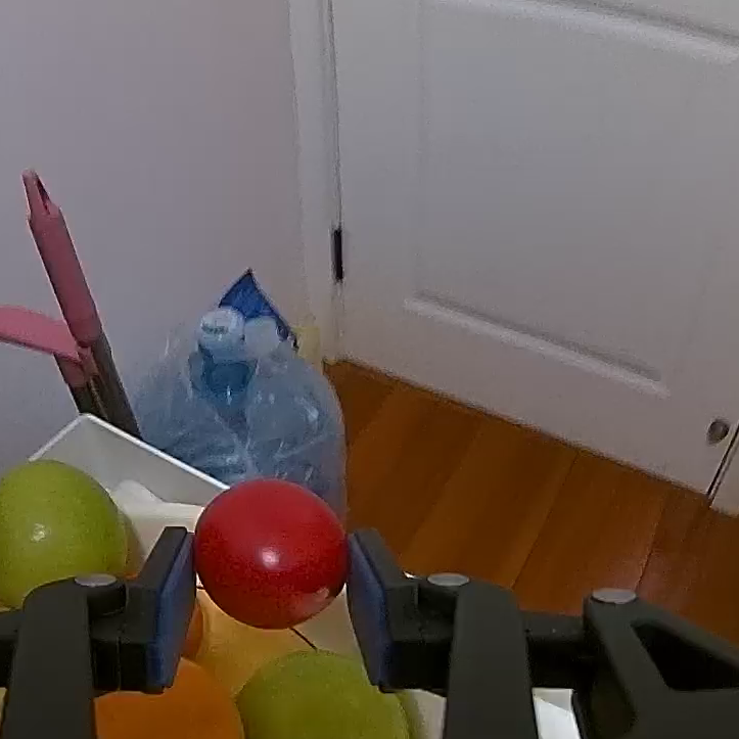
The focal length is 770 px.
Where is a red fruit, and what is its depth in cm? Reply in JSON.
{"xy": [268, 542], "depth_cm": 13.1}
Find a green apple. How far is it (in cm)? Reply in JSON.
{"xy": [47, 523], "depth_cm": 22.7}
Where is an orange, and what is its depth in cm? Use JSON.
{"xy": [189, 718], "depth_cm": 17.4}
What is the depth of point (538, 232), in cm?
109.8
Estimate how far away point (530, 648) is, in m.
0.088
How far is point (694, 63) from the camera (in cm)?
80.0
